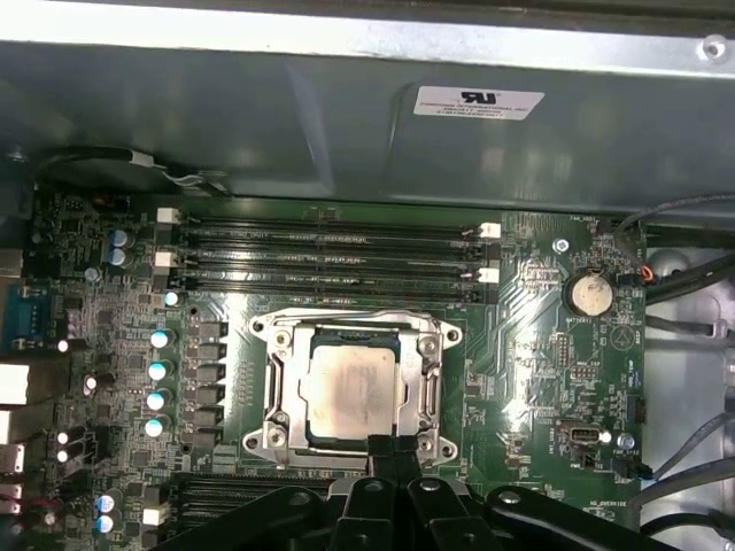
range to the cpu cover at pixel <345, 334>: 21.7 centimeters
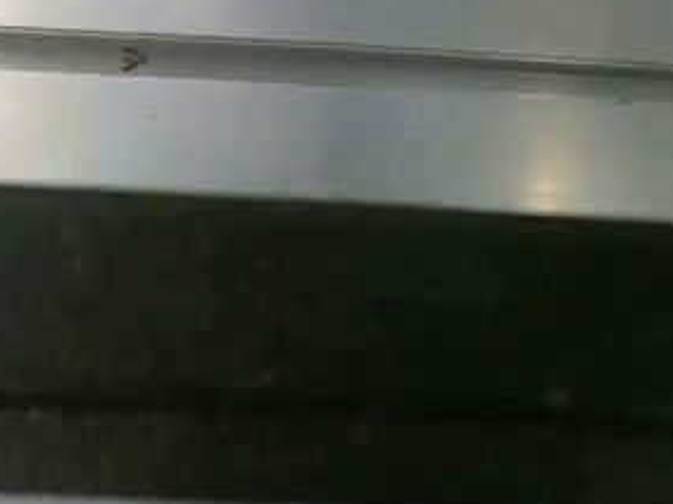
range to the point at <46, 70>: 21.8 centimeters
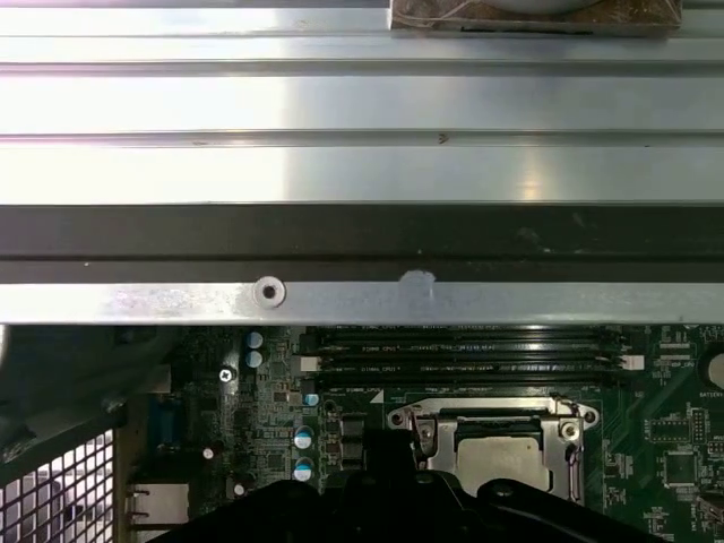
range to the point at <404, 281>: 7.0 centimeters
